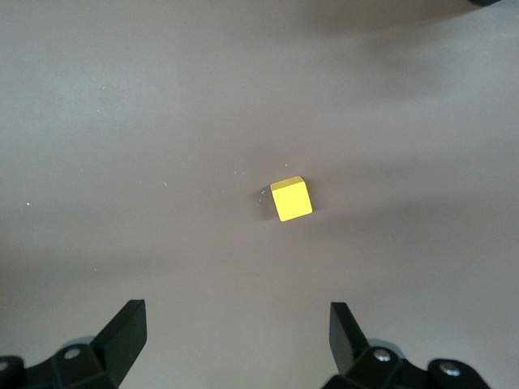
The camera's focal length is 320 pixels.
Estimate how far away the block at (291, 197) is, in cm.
46.6
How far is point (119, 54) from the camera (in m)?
0.441
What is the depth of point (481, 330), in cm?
57.6
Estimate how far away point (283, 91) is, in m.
0.461
